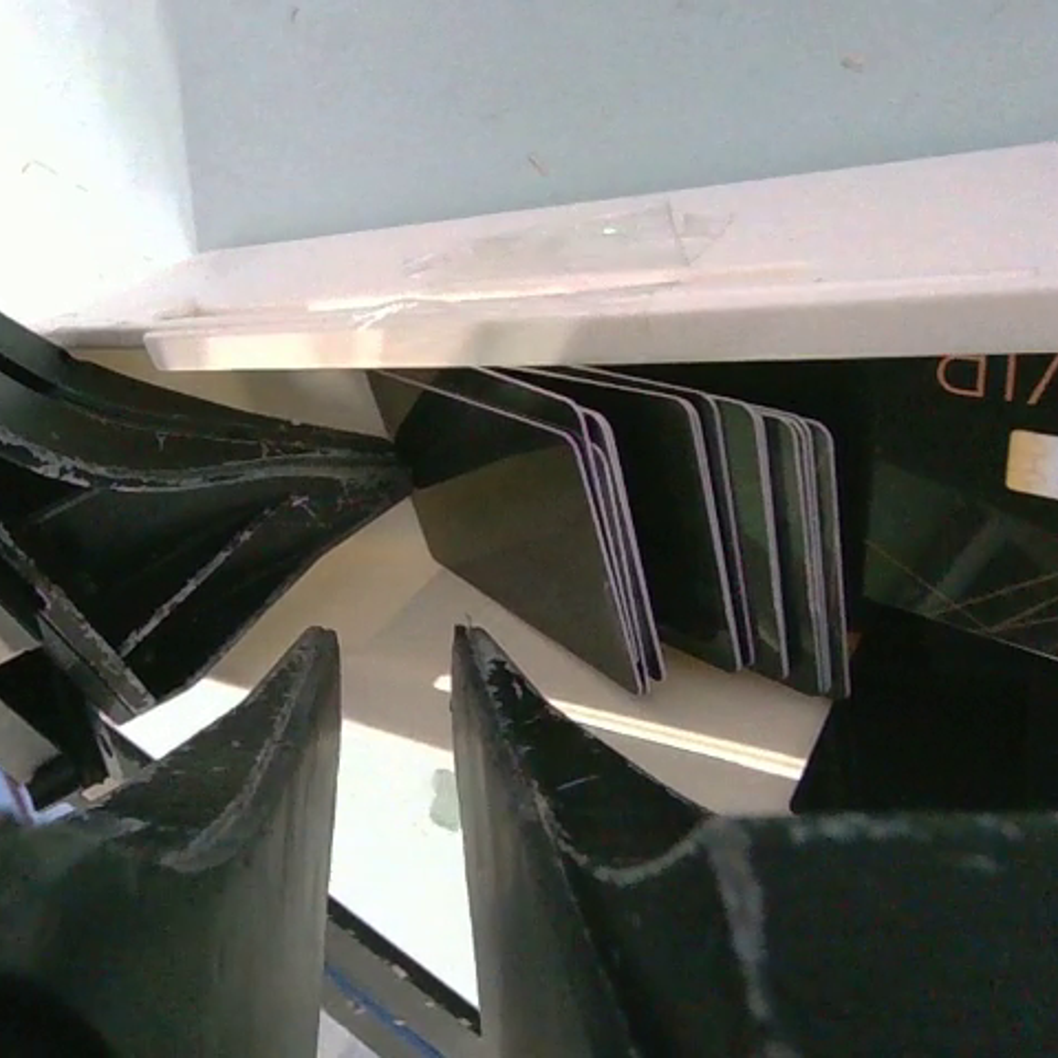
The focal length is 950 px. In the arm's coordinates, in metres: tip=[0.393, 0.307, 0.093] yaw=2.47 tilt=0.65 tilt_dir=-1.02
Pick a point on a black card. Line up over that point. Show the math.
Black card: pixel (1023, 441)
Where the gripper would land: (535, 501)
Error right in the picture ≈ 0.068 m
Error up in the picture ≈ 0.043 m
Picture right, in the arm's axes = (cos(yaw), sin(yaw)) = (cos(2.47), sin(2.47)) = (-0.783, 0.622)
Picture up, in the arm's axes = (-sin(yaw), cos(yaw)) = (-0.622, -0.783)
Move = error right × picture right + error up × picture up = 0.068 × (-0.783, 0.622) + 0.043 × (-0.622, -0.783) = (-0.080, 0.009) m
New position = tip + move = (0.393, 0.307) + (-0.080, 0.009) = (0.313, 0.316) m
Length of the move = √((-0.080)² + 0.009²) = 0.081 m
Lined up before moving (within 0.02 m)? 0.081 ≥ 0.02, so no
